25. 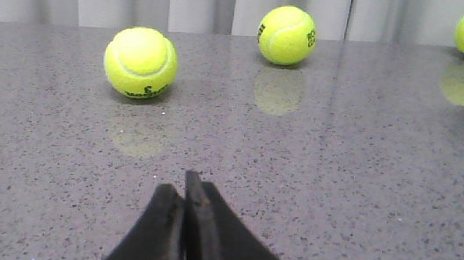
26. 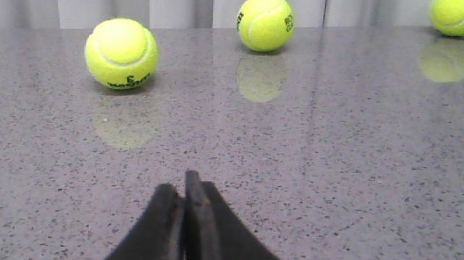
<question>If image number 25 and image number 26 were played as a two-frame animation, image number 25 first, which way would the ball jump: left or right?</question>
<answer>Left.</answer>
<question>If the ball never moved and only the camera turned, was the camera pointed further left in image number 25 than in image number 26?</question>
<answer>Yes.</answer>
